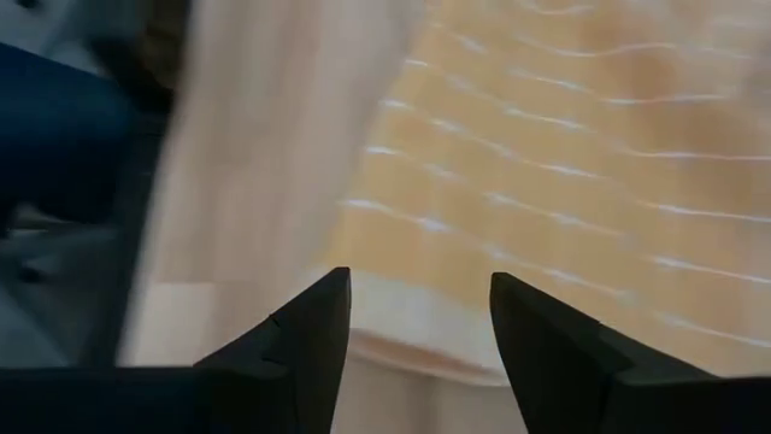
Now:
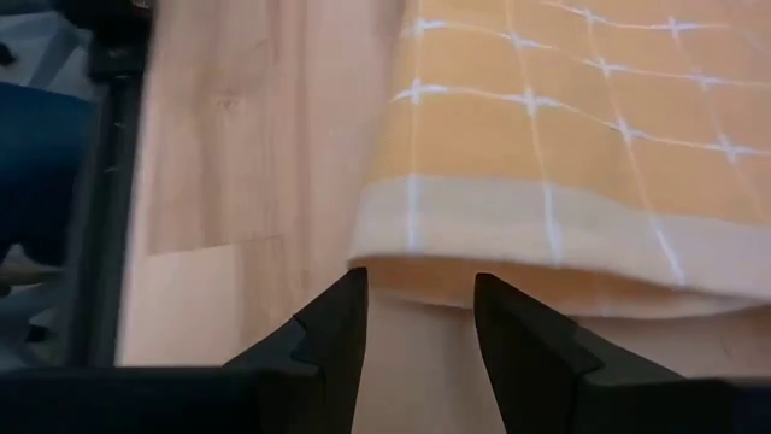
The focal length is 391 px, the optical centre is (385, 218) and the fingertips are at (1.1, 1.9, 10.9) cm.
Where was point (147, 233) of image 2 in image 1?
[161, 263]
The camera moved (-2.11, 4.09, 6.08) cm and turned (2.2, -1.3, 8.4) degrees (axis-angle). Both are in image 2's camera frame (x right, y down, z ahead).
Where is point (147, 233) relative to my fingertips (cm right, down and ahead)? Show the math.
In image 1: (161, 263)
Lens distortion: small
Corrected for the turn = (161, 263) rotated by (-2.2, 1.3, -8.4) degrees = (181, 309)
Parallax in y = 309 − 233 = 76 px
Pixels from centre = 309 − 218 = 91 px
Depth = (focal length × move down − pixels from centre × move ahead) / parallax = (391 × 4.09 − 91 × 6.08) / 76 = (1599.19 − 553.28) / 76 = 1045.91 / 76 = 13.8 cm
Right of the camera = (x − centre x) × depth / focal length = (147 − 385) × 13.8 / 391 = -8.4 cm
Down from the camera = (y − centre y) × depth / focal length = (233 − 218) × 13.8 / 391 = 0.5 cm
Offset = (right, down, depth) − fingertips = (-8.4, 0.5, 13.8) − (1.1, 1.9, 10.9) = (-9.5, -1.4, 2.9) cm
If I closed now, would that point be between the fingertips? no
